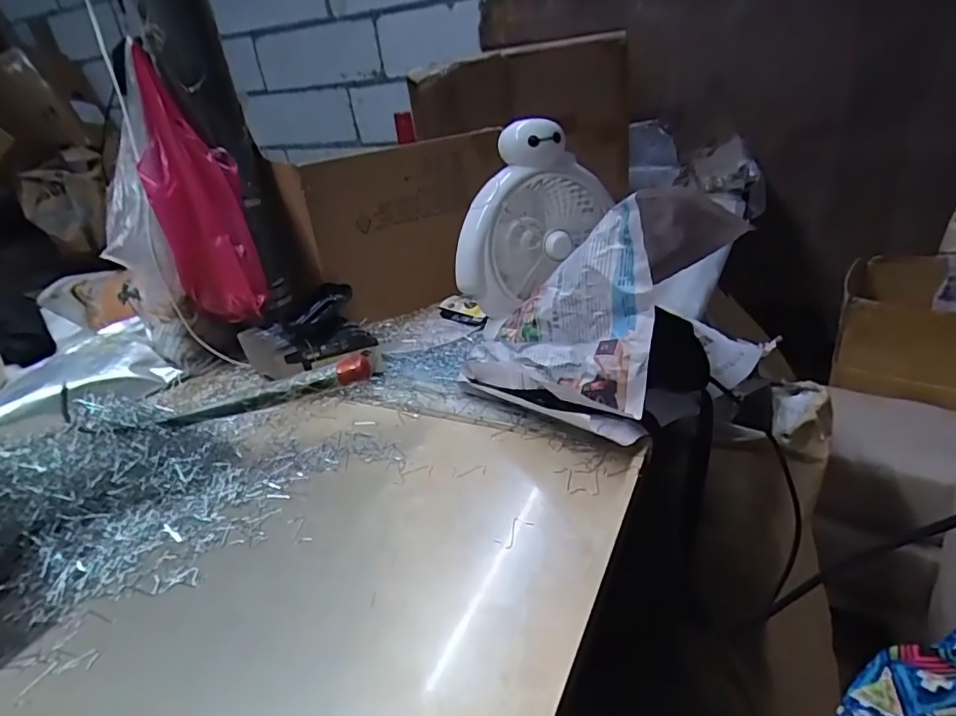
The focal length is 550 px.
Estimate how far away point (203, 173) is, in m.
0.64
